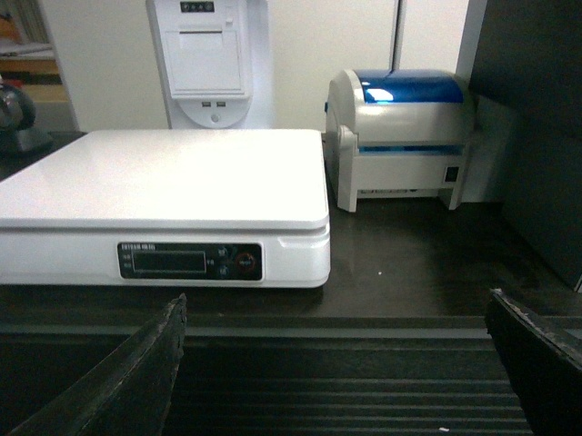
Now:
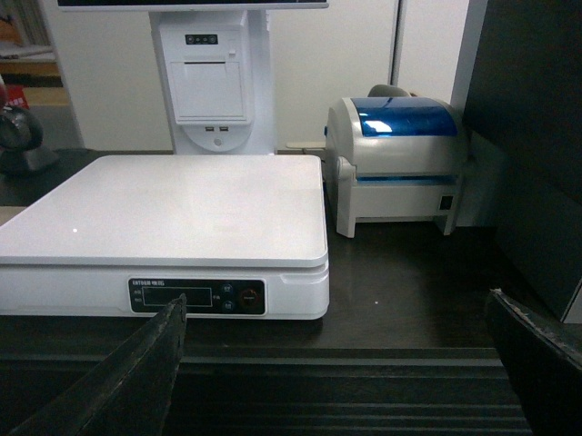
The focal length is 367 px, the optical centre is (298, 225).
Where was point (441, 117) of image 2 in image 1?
[446, 85]
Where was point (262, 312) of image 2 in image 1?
[259, 278]
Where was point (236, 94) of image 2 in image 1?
[234, 65]
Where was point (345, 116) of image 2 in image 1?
[346, 85]
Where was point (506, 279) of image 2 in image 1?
[515, 251]
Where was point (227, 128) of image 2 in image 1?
[225, 103]
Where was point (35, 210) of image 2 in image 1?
[21, 177]
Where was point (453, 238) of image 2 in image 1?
[458, 212]
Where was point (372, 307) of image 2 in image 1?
[375, 278]
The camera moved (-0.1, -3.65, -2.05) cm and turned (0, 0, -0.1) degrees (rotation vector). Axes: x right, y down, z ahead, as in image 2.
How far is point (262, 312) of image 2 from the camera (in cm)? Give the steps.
Same point in image 1: (259, 278)
Lens distortion: small
Corrected for the turn = (259, 278) rotated by (0, 0, 0.1) degrees = (259, 278)
Shift in y = 278 - 312 = -34 px
Pixels from centre = 278 - 225 = 53 px
Depth = (focal length * move down - pixels from centre * move ahead) / shift = (367 * (-3.65) - 53 * (-2.05)) / (-34) = (-1339.55 - (-108.65)) / (-34) = -1230.9 / (-34) = 36.2 cm
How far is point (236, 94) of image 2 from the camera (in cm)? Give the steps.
Same point in image 1: (234, 65)
Lens distortion: small
Corrected for the turn = (234, 65) rotated by (0, 0, 0.1) degrees = (234, 65)
Shift in y = 65 - 94 = -29 px
Pixels from centre = 65 - 225 = -160 px
Depth = (focal length * move down - pixels from centre * move ahead) / shift = (367 * (-3.65) - (-160) * (-2.05)) / (-29) = (-1339.55 - 328) / (-29) = -1667.55 / (-29) = 57.5 cm
